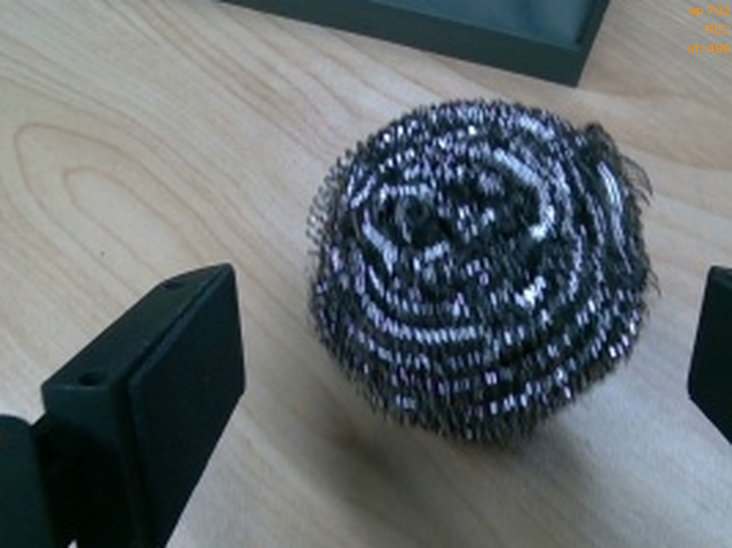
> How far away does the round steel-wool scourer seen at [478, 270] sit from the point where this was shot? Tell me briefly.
That's 94mm.
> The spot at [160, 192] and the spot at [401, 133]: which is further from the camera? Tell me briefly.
It would be the spot at [160, 192].
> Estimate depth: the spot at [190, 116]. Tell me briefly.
169mm from the camera.
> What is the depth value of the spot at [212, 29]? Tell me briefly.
Depth: 183mm.
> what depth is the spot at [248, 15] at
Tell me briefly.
The spot at [248, 15] sits about 185mm away.
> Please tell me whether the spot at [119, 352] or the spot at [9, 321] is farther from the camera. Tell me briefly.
The spot at [9, 321] lies farther out.
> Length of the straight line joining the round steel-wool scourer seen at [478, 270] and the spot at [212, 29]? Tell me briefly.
Around 132mm.
